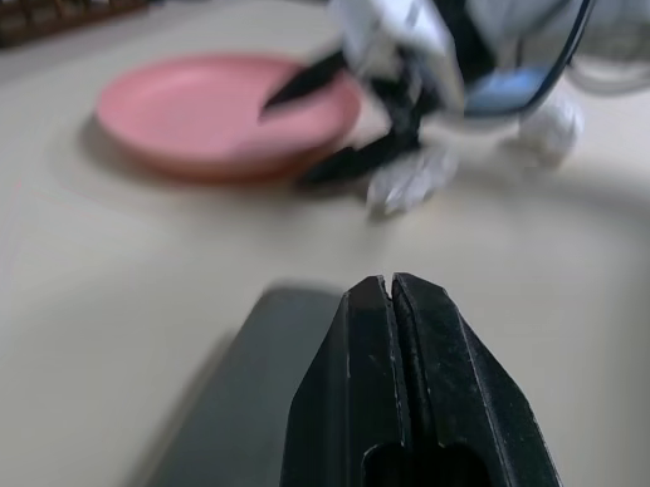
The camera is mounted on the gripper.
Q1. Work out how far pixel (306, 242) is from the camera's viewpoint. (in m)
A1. 0.300 m

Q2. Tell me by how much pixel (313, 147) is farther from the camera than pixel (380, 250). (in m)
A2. 0.053 m

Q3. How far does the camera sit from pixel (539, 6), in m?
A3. 0.258 m

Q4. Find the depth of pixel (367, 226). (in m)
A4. 0.314 m

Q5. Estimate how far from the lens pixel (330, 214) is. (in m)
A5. 0.323 m

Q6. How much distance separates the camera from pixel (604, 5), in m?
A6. 0.252 m

